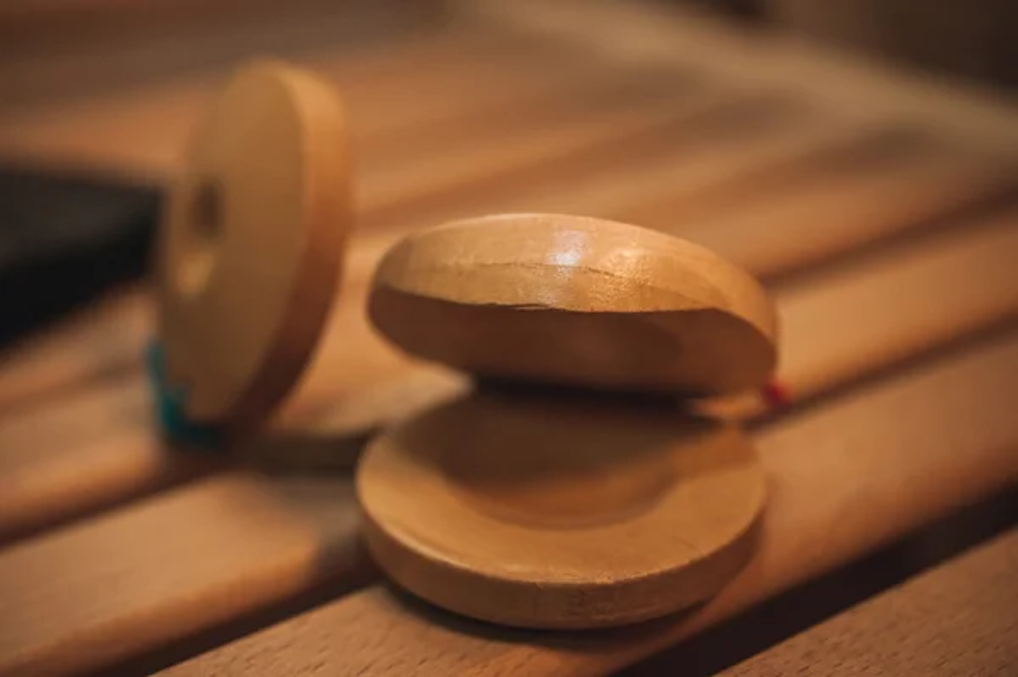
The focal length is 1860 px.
the wooden castanet near <567, 452> width across	6 cm
distance camera to the wooden castanet near <567, 452>	28 cm
